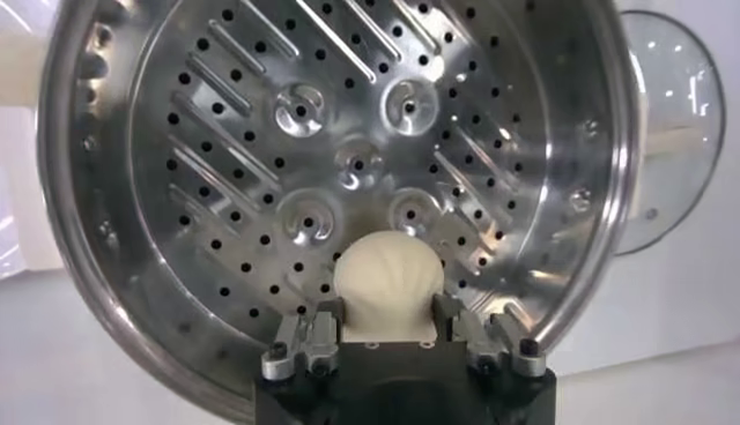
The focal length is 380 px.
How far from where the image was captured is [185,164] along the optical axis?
241 mm

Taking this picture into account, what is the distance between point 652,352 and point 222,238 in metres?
0.599

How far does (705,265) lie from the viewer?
0.522m

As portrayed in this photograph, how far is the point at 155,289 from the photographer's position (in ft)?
0.746

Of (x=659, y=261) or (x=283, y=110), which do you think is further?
(x=659, y=261)

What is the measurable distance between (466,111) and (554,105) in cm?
6.0

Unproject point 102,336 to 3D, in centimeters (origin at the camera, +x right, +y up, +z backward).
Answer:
(-28.0, -12.1, -38.9)

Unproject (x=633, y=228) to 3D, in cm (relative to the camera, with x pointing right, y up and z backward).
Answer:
(33.1, -1.1, -48.1)

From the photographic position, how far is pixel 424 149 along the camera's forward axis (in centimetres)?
26.8

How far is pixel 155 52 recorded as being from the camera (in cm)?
21.9

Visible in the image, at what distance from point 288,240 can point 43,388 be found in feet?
1.137

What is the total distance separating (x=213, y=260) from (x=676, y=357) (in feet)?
2.040

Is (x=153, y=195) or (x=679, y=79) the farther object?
(x=679, y=79)

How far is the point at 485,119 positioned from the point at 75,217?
24.7 cm

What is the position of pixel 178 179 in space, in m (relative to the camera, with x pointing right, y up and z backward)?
(-0.124, 0.025, -0.242)

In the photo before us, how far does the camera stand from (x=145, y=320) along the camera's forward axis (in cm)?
19.4

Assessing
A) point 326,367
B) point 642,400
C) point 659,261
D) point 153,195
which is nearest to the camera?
point 326,367

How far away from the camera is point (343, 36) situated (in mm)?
243

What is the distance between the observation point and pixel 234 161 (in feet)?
0.807

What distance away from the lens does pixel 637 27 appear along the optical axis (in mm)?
436

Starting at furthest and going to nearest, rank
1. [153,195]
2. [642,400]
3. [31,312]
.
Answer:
[642,400], [31,312], [153,195]

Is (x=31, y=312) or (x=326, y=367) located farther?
(x=31, y=312)

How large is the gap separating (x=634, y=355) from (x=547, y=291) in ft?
1.330
